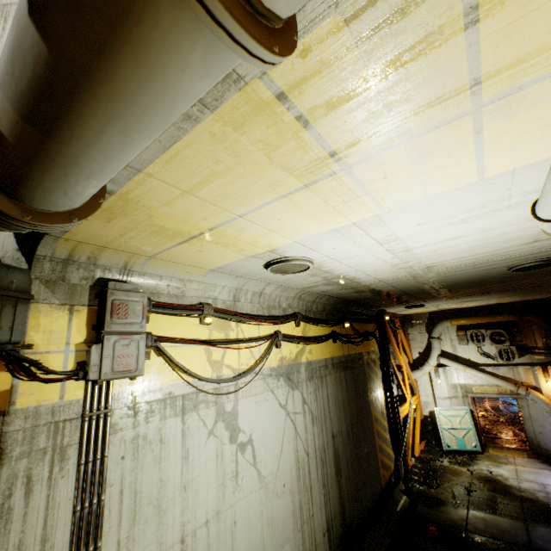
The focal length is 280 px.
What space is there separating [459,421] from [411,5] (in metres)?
17.9

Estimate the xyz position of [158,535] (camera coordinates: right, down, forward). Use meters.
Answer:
(-1.53, 3.41, 3.62)

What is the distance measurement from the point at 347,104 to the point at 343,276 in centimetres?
455

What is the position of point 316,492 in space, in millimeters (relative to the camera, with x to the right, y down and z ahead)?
(957, 5089, 6449)

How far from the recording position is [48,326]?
3.16m

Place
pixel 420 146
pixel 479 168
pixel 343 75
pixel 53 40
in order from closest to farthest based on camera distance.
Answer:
1. pixel 53 40
2. pixel 343 75
3. pixel 420 146
4. pixel 479 168

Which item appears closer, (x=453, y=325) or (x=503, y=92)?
(x=503, y=92)

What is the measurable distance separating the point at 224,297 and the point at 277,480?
3.84 metres

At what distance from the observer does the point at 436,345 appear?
15.4 metres

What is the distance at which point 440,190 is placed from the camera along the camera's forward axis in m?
2.67

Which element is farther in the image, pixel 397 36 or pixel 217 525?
pixel 217 525

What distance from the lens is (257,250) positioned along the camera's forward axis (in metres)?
3.97

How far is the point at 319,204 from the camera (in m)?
2.76

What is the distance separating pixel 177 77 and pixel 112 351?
3.53 metres

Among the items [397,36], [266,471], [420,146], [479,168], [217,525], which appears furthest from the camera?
[266,471]

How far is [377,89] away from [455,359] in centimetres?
1763

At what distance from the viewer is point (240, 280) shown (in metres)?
5.46

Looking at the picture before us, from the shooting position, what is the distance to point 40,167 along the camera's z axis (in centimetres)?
114

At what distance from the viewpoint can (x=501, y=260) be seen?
550 cm

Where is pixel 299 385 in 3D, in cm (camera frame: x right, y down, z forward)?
(58, 270, 678)

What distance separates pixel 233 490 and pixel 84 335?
11.7ft

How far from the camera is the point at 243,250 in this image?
3.89 meters
